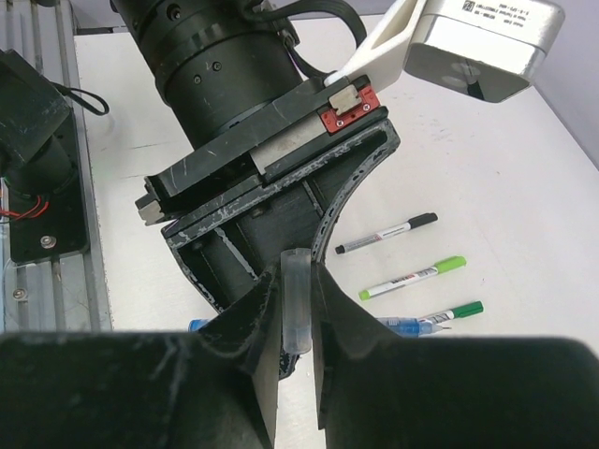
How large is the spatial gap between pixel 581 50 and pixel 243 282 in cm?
69.5

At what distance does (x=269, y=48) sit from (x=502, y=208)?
453 millimetres

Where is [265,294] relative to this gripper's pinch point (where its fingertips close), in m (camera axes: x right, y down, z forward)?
(-0.009, 0.002, -0.043)

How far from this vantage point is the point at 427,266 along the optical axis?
43.4 cm

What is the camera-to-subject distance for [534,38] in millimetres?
112

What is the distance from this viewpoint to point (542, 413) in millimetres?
30

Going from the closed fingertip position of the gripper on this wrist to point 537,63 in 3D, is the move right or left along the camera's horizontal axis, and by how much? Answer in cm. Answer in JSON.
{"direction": "right", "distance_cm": 7.7}

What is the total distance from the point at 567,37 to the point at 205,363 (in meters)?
0.771

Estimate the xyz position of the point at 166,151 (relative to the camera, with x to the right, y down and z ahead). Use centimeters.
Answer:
(-16.6, -9.3, 44.6)

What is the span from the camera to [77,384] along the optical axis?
31 millimetres

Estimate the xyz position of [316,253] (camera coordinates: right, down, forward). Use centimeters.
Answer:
(0.6, 1.0, 14.7)

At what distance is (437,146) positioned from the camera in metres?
0.521

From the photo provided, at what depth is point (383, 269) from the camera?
1.386 feet

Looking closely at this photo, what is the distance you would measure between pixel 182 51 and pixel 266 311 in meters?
0.104

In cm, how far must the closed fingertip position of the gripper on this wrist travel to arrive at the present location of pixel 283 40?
9.5

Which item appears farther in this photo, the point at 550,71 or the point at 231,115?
the point at 550,71

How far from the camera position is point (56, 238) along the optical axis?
0.372 m

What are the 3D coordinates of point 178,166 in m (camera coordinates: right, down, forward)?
(-0.045, -0.022, 0.134)

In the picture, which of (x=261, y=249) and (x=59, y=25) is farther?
(x=59, y=25)

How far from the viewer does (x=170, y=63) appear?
0.140m

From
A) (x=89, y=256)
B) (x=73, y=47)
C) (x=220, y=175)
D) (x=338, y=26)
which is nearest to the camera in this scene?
(x=220, y=175)

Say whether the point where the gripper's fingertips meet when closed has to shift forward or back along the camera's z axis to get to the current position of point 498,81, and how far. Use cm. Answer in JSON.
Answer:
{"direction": "back", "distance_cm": 2.5}

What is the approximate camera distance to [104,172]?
42.0 cm

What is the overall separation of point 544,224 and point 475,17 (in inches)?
18.55

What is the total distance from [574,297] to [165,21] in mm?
528

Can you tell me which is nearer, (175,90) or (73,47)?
(175,90)

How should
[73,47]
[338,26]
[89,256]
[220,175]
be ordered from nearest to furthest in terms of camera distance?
[220,175], [89,256], [73,47], [338,26]
